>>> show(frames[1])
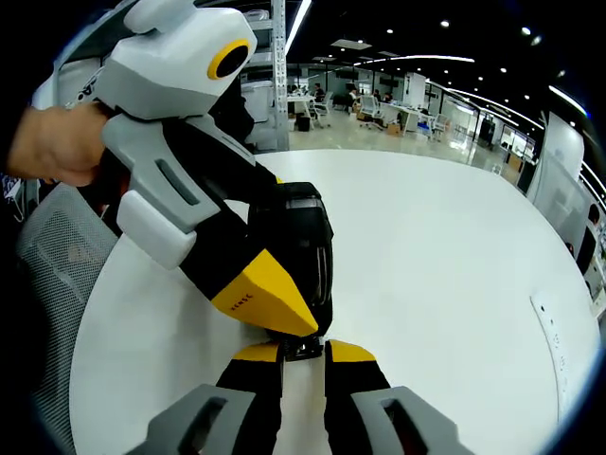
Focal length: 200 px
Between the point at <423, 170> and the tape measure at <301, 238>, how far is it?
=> 0.428 m
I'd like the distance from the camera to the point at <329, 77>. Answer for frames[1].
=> 4.347 m
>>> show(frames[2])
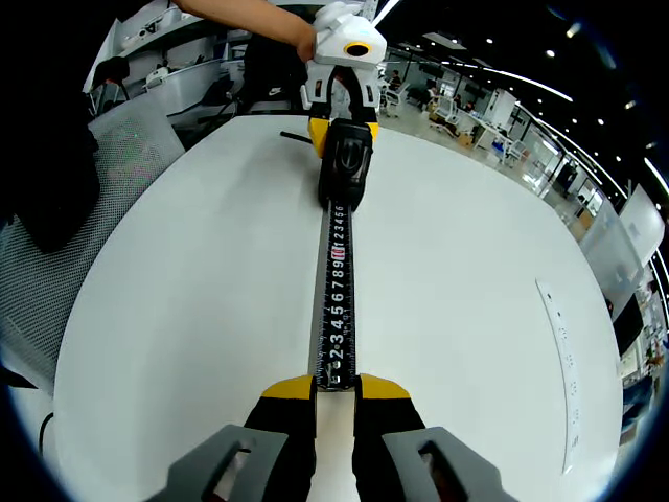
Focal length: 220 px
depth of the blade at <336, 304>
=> 0.145 m
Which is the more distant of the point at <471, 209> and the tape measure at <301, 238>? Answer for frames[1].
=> the point at <471, 209>
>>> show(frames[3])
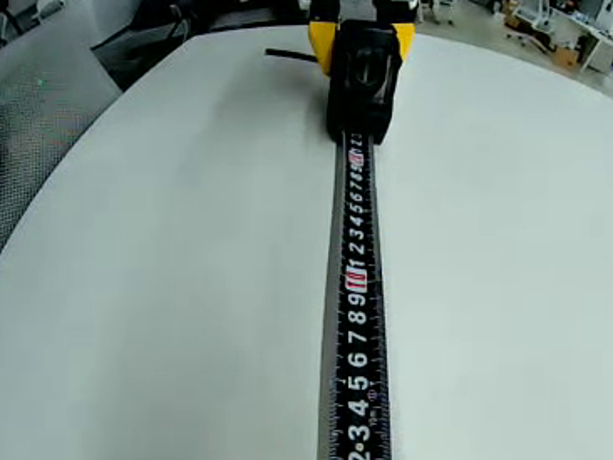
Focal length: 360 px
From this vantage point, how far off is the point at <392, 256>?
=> 0.182 m
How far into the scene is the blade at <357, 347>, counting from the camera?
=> 0.140 m
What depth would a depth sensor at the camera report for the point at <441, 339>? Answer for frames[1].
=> 0.122 m
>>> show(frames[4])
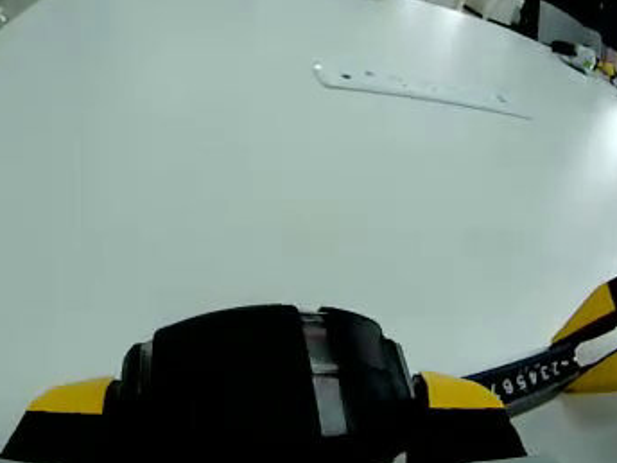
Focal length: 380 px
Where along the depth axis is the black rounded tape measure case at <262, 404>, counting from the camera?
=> 0.073 m
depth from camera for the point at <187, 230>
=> 0.210 m
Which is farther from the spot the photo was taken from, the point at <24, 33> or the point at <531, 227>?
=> the point at <24, 33>
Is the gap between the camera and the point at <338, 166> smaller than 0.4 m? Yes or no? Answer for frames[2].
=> yes
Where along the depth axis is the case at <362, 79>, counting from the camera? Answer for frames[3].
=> 0.236 m
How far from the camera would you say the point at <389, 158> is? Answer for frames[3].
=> 0.241 m
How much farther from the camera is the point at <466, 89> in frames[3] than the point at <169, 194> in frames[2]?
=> 0.134 m
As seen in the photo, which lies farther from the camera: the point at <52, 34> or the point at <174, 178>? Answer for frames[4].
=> the point at <52, 34>
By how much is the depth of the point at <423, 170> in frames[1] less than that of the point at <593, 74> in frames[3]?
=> 2.665 m
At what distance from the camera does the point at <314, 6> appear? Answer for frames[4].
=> 0.596 m
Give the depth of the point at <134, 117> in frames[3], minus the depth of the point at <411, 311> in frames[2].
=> 0.147 m
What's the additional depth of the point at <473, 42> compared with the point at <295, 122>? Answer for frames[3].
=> 2.682 m
